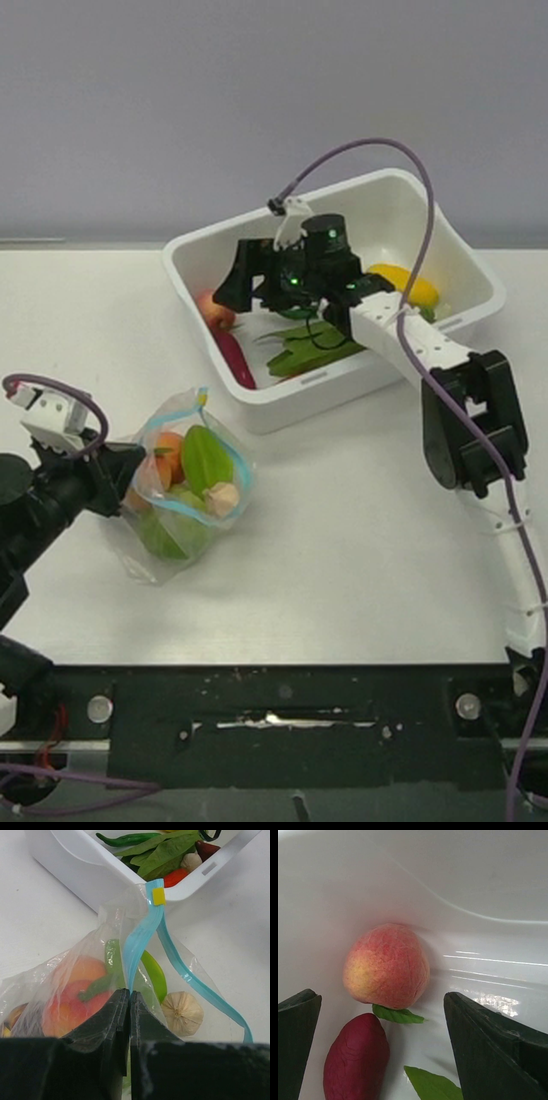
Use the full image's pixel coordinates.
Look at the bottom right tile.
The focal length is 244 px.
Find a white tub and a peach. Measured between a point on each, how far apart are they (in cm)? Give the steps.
White tub: at (514, 892), depth ~ 13.0 cm
Peach: at (387, 965), depth ~ 17.2 cm
Gap in the image plane ~ 7.9 cm
Depth gap = 17.2 - 13.0 = 4.2 cm
Straight-line distance = sqrt(gap in the image plane**2 + depth gap**2) = sqrt(7.9**2 + 4.2**2) = 8.9 cm
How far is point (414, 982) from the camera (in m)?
0.180
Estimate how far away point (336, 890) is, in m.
0.163
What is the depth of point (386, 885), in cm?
15.3
